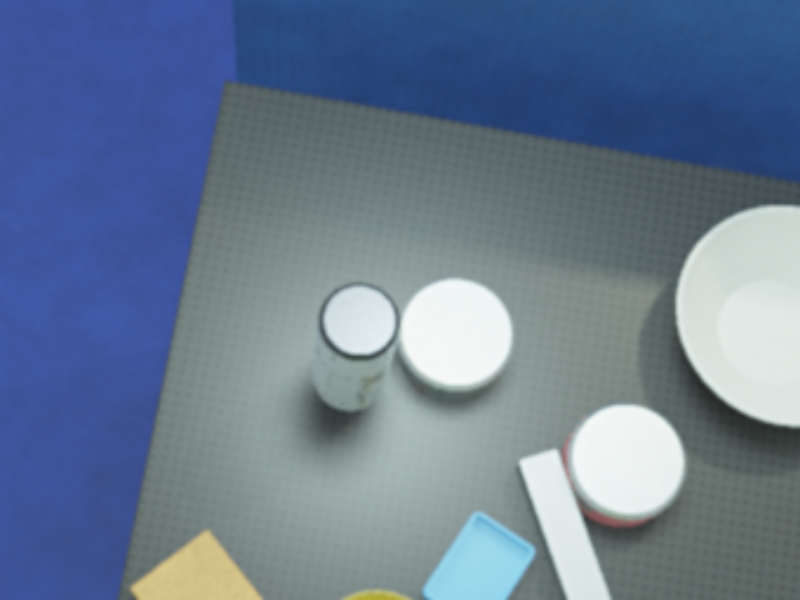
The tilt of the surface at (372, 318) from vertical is 90°.
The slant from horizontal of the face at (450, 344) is 0°.
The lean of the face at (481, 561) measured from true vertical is 90°.
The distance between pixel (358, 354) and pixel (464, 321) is 13.9cm.
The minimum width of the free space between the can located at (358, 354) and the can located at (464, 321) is 1.0cm.
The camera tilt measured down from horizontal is 71°.
